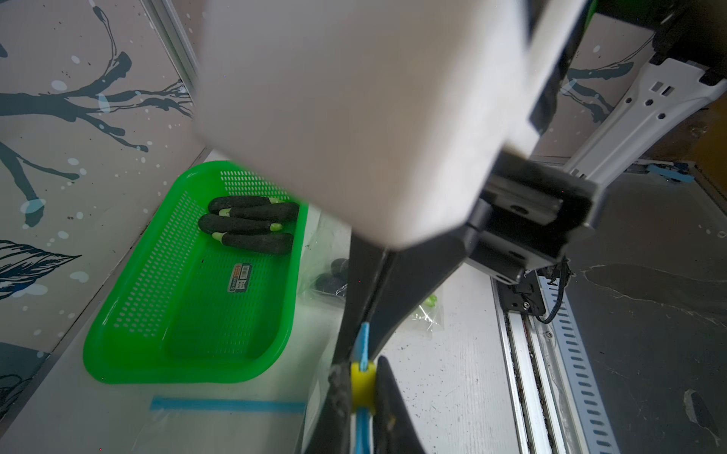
What distance separates the spot at pixel column 128, row 53 from the camera in centimeters?
About 50.8 cm
What depth does the camera see the spot at pixel column 139, row 187 at in centimeters?
About 56.3 cm
I want to know how far the slider at column 362, row 383 is from the camera. Report lengths in centimeters.
About 8.2 cm
depth from camera for the spot at pixel column 635, row 335
Report lengths in centimeters.
About 42.6 cm
closest to cam between the spot at pixel column 597, row 389 and the spot at pixel column 500, row 263?
The spot at pixel column 500, row 263
distance from camera to the spot at pixel column 81, row 94 in centimeters?
About 44.2 cm
Camera distance of the spot at pixel column 539, row 432 in centimeters?
About 35.3 cm
need distance the spot at pixel column 500, row 263 to the slider at column 362, row 383
Report lengths in centimeters.
About 8.2 cm
